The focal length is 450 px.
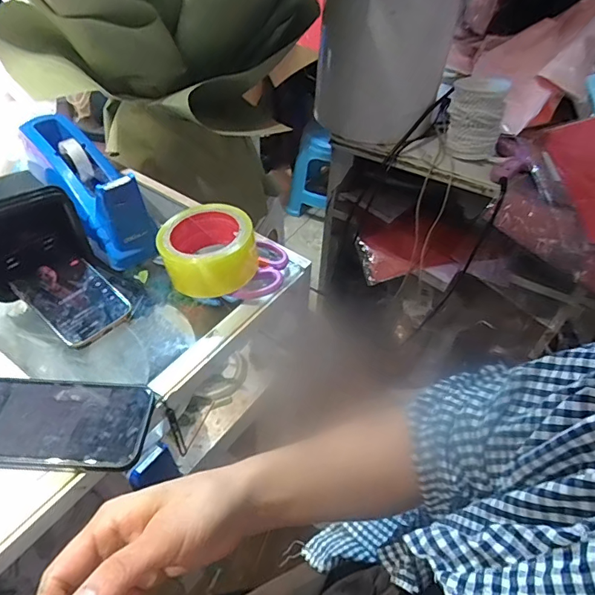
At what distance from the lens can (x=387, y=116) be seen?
3.229ft

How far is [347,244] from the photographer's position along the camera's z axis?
991 mm

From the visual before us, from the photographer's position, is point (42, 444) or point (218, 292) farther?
point (218, 292)

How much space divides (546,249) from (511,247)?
6.0 cm

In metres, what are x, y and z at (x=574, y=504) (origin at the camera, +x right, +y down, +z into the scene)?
(0.133, 0.100, 0.215)

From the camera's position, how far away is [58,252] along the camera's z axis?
0.495m

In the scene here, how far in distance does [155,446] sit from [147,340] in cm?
11.9

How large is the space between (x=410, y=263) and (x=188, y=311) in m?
0.477

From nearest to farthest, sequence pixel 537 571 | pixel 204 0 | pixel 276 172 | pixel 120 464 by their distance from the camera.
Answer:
pixel 537 571 → pixel 120 464 → pixel 204 0 → pixel 276 172

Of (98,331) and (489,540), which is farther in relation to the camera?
(98,331)

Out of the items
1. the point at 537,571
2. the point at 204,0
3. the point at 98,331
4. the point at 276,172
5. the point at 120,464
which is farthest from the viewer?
the point at 276,172

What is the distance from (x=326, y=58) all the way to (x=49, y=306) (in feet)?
2.249

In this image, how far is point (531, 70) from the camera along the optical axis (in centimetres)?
88.0

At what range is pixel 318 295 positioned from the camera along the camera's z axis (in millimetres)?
1158

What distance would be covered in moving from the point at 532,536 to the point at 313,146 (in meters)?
1.641

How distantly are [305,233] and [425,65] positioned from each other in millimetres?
983

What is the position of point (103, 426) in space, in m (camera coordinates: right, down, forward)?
(-0.163, 0.108, 0.375)

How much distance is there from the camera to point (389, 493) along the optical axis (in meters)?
0.350

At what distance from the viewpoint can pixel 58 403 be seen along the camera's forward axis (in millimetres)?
387

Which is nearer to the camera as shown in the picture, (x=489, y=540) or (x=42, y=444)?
(x=489, y=540)

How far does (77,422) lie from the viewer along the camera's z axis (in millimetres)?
375

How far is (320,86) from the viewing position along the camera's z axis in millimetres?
910

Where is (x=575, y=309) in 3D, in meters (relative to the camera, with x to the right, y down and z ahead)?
(0.525, 0.023, 0.843)
